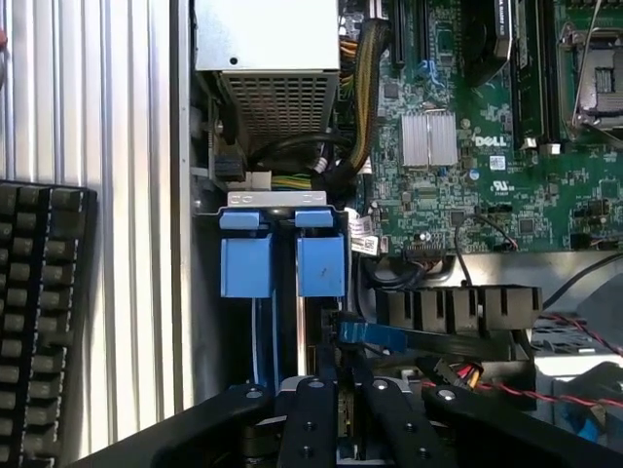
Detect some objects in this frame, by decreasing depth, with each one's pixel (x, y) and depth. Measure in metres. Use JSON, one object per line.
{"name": "green motherboard", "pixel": [570, 199], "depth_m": 0.319}
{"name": "silver heat sink", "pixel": [427, 139], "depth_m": 0.307}
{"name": "black cable bundle", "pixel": [413, 275], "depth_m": 0.302}
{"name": "black keyboard", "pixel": [47, 232], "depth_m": 0.292}
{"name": "black cable bundle", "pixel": [606, 260], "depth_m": 0.282}
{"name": "black cooling fan", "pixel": [488, 29], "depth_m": 0.259}
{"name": "black cable bundle", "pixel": [375, 37], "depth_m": 0.236}
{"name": "black cable bundle", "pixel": [274, 150], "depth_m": 0.232}
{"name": "silver heat sink", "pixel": [278, 60], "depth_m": 0.164}

